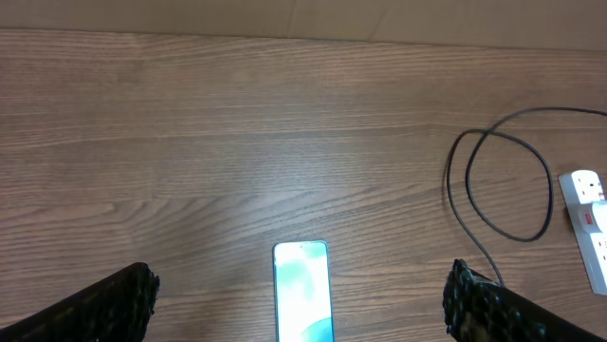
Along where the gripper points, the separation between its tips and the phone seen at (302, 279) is 24.4 centimetres.
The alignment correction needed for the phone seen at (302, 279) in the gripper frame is 0.3 centimetres to the left and 24.7 centimetres down.
